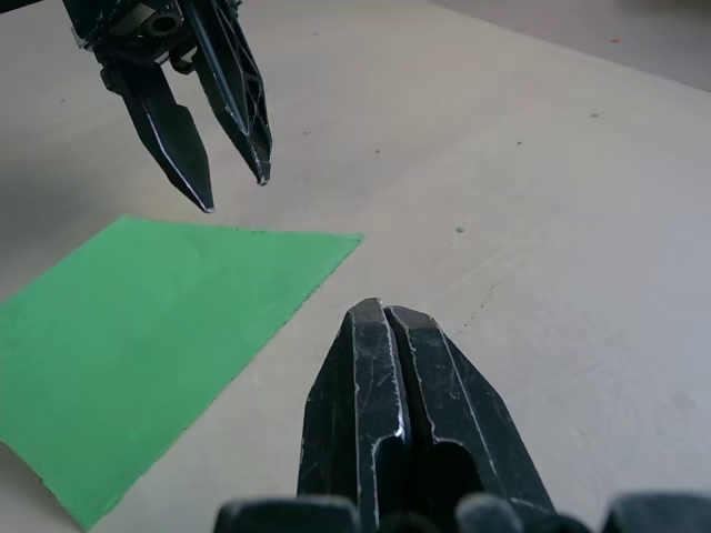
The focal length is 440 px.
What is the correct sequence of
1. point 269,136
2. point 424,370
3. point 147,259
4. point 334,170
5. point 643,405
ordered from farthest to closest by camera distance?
point 334,170, point 147,259, point 269,136, point 643,405, point 424,370

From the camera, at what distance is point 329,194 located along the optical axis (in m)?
0.231

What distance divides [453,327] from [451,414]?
0.371 feet

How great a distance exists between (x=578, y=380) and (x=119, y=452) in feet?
0.530

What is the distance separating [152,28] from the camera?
16.3 centimetres

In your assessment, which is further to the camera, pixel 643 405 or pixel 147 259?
pixel 147 259

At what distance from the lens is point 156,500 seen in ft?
0.447

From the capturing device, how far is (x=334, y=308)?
0.182 m

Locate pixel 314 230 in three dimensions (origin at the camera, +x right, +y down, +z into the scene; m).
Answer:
(-0.020, -0.016, 0.215)

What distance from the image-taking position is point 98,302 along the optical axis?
19.1cm

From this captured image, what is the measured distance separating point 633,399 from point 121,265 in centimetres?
21.8

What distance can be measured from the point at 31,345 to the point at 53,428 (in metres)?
0.044

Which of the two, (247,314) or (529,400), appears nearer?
(529,400)

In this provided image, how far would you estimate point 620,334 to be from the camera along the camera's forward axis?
0.532ft

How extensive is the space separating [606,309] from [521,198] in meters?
0.068

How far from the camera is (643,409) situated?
14.4 cm

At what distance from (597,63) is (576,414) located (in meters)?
0.244

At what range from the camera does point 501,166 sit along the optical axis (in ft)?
0.754

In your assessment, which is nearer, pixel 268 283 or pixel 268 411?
pixel 268 411

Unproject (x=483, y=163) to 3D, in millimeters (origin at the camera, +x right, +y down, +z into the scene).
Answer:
(69, -53, 233)

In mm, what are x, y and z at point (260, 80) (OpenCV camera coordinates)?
(-39, -74, 175)

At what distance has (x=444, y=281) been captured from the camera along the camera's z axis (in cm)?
18.6

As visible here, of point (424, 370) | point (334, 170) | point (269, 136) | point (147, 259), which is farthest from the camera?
point (334, 170)
